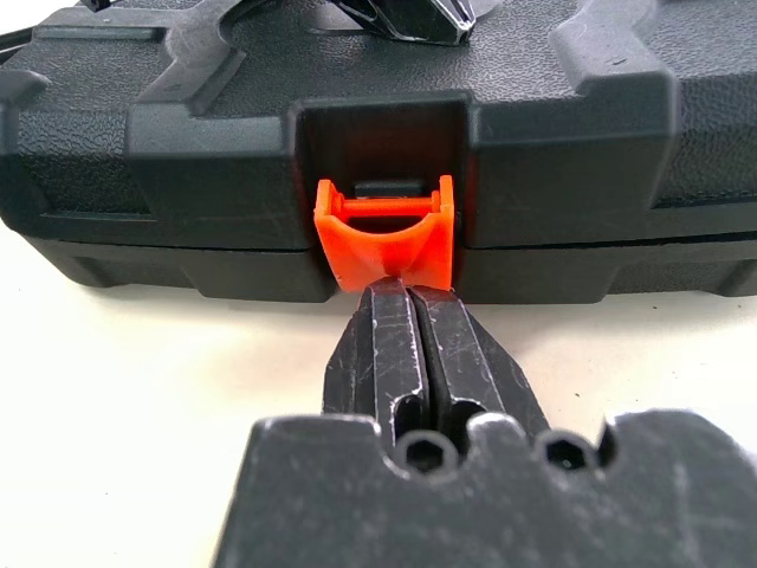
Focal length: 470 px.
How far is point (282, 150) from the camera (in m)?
0.090
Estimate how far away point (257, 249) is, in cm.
11.2
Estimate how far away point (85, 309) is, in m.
0.146
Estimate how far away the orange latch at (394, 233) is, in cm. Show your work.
Actual size ~ 2.7 cm
Edge pixels: (318, 234), (453, 233)
Size in the image = sqrt((453 - 318)**2 + (234 - 233)**2) = 135 px
Distance from the camera = focal length * actual size / size in the image = 470 * 2.7 / 135 = 9.4 cm
